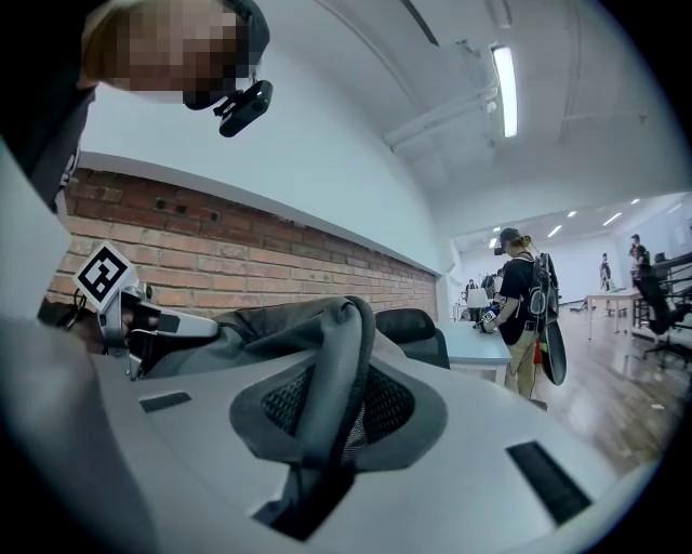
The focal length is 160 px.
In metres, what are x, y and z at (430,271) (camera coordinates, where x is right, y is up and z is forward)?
(1.219, 0.022, 2.091)

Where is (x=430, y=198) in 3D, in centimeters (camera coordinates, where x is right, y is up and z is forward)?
(167.3, 139.8, 271.8)

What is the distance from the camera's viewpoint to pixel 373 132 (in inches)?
53.59

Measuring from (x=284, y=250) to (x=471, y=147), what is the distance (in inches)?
113.99

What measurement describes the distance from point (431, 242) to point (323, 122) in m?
2.075

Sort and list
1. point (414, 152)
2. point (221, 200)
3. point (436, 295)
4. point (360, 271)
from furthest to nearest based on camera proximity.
point (436, 295), point (414, 152), point (360, 271), point (221, 200)

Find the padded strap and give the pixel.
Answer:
[331, 368]

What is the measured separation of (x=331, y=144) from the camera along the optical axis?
81.7 centimetres

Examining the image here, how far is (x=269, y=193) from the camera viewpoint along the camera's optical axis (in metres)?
0.517

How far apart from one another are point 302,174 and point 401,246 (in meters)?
0.946

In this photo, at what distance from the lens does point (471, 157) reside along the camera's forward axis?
182.4cm

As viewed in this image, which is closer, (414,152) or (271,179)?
(271,179)

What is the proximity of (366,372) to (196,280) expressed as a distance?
0.594 meters

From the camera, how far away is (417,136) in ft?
4.696

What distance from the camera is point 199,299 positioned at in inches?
16.73

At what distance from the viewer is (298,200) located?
60.4cm

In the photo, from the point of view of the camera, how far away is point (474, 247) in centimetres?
334.4

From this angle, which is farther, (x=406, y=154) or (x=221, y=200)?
(x=406, y=154)
